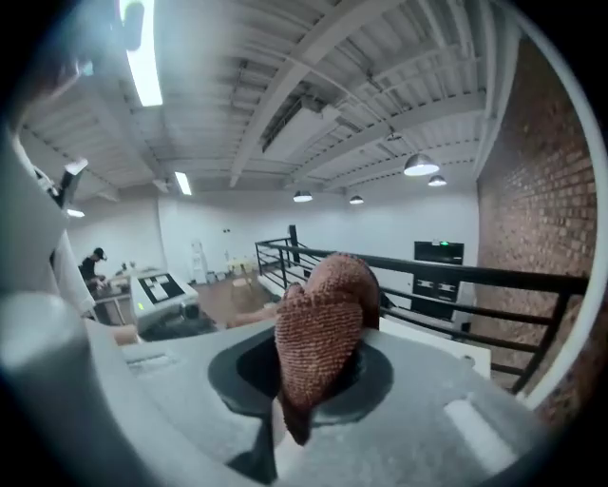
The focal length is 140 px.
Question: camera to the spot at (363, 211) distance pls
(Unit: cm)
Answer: About 623.4 centimeters from the camera.

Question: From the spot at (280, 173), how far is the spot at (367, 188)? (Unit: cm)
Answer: I'd say 386.7 centimeters.

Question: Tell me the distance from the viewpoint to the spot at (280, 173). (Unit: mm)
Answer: Around 4356 millimeters.

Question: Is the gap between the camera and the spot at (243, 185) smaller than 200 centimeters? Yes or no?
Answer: No.

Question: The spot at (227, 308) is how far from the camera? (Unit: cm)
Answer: The spot at (227, 308) sits about 243.1 centimeters away.

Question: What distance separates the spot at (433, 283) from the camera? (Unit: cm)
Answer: Roughly 439.0 centimeters.

